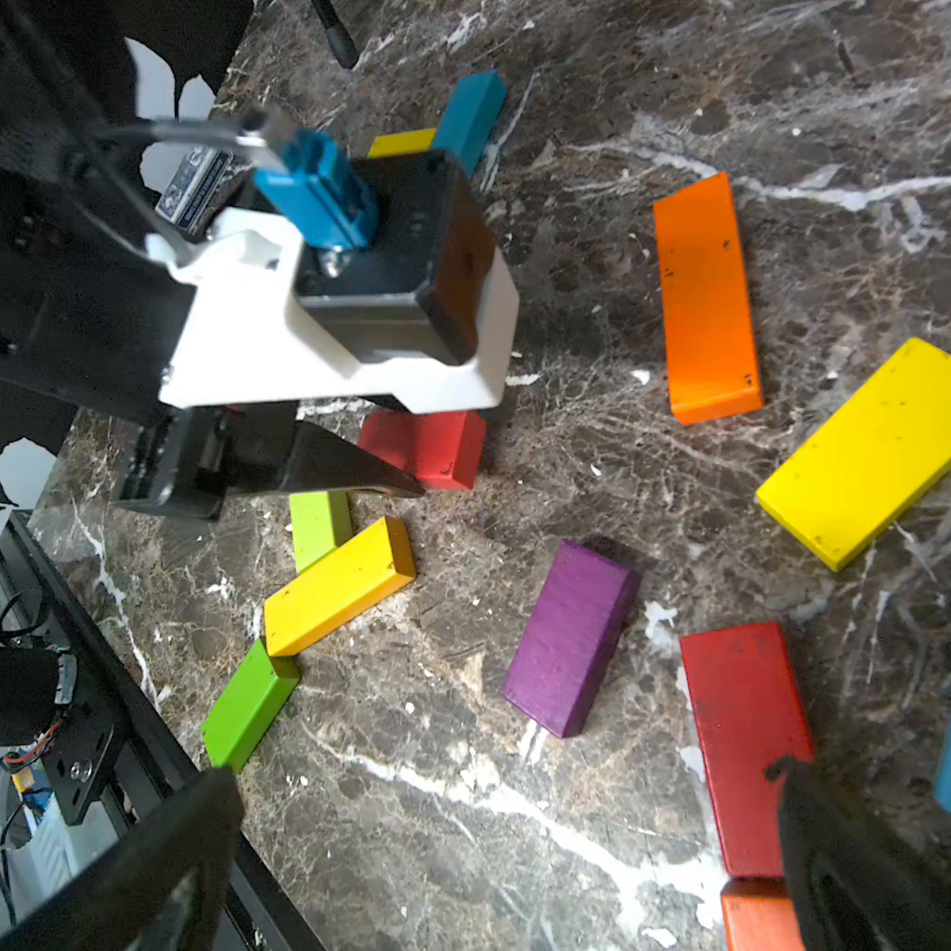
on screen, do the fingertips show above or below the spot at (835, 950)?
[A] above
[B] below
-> [A]
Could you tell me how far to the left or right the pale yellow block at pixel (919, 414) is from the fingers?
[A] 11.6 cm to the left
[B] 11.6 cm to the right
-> [B]
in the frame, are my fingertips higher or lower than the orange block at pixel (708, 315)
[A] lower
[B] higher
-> [A]
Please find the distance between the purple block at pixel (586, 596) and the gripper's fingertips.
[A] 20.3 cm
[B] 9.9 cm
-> [B]
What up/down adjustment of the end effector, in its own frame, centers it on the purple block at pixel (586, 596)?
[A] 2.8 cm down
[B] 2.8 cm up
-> [A]
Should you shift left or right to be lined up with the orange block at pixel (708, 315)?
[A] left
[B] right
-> [B]
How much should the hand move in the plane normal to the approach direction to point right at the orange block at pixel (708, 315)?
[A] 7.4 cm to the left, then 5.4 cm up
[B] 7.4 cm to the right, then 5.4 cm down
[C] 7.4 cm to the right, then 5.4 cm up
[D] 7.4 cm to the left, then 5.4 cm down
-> [C]
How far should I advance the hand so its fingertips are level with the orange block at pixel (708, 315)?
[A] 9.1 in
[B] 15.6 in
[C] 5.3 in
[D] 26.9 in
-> [C]
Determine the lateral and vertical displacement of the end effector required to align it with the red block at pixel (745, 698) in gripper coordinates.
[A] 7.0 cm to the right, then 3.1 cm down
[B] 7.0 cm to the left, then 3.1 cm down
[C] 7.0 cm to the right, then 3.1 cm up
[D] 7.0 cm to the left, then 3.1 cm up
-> [A]
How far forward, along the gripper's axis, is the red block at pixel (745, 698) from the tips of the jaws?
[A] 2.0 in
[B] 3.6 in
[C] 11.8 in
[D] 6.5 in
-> [A]
